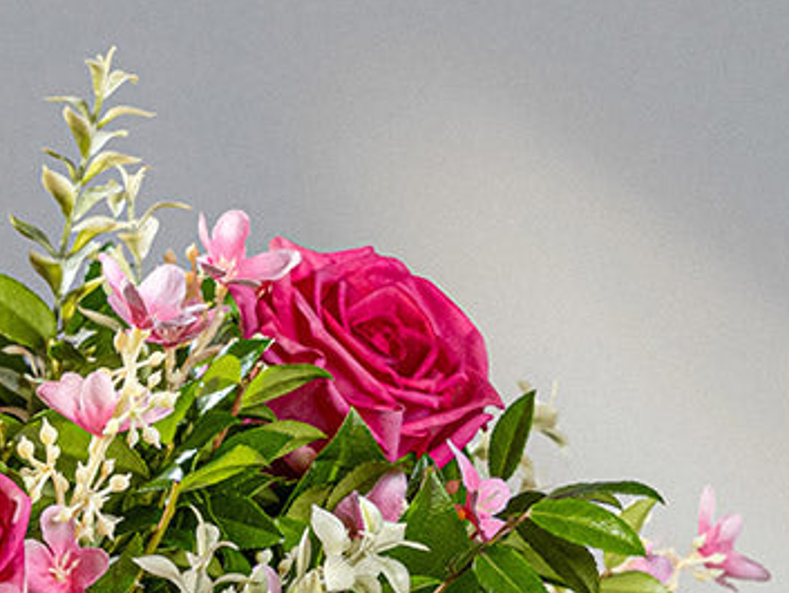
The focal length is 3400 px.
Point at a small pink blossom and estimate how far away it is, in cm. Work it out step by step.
Position in the image: (103, 401)
Endpoints: (36, 390), (168, 412)
Span in pixels = √((168 - 36)² + (412 - 390)²) = 134 px
Physical span ≈ 2.6 cm
Distance = focal length × physical span / span in pixels = 3400 × 2.6 / 134 = 66.0 cm
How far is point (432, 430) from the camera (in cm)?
72.0
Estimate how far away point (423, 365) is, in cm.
72.3
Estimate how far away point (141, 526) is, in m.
0.691
